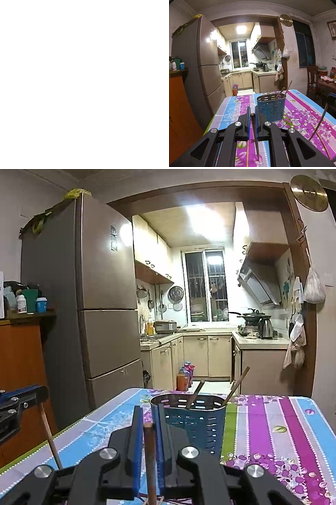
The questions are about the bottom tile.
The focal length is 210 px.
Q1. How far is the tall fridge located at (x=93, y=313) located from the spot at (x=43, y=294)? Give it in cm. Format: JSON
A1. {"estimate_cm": 37.5}

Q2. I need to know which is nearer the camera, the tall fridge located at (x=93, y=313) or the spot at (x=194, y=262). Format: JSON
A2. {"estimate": "tall fridge located at (x=93, y=313)"}

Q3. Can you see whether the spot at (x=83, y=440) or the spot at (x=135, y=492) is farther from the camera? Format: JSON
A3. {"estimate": "spot at (x=83, y=440)"}

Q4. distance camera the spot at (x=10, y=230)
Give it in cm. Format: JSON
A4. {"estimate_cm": 102.4}

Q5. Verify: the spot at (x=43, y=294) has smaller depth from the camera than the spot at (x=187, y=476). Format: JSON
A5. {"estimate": false}

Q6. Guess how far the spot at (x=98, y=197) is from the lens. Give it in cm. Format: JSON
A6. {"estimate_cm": 160.8}

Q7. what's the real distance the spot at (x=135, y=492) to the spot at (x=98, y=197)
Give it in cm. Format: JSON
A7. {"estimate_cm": 218.3}

